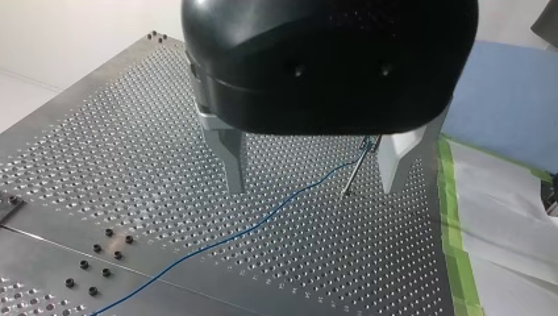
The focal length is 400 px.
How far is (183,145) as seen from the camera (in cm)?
76.3

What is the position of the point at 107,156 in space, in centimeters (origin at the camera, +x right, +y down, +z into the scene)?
(-30.2, -2.5, 68.8)

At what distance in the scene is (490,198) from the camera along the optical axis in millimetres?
924

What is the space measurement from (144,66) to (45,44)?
3.750ft

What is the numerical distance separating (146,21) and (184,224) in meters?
1.271

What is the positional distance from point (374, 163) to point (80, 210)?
0.588m

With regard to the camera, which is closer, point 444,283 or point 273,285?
point 273,285

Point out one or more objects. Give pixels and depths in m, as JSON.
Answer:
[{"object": "post", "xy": [352, 175], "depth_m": 0.765}]

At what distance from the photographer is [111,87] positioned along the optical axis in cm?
84.4

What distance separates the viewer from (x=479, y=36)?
5.044ft

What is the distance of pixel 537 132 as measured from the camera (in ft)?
3.978

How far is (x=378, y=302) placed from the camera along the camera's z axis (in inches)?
23.76

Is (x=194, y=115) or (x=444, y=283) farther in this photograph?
(x=194, y=115)

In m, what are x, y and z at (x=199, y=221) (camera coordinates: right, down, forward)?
(-0.133, 0.081, 0.631)

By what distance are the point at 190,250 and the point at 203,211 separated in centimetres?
8.3

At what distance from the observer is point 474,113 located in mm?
1259

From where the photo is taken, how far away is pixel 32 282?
48.8 cm

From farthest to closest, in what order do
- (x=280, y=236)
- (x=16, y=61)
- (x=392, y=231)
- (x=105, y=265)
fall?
(x=16, y=61)
(x=392, y=231)
(x=280, y=236)
(x=105, y=265)
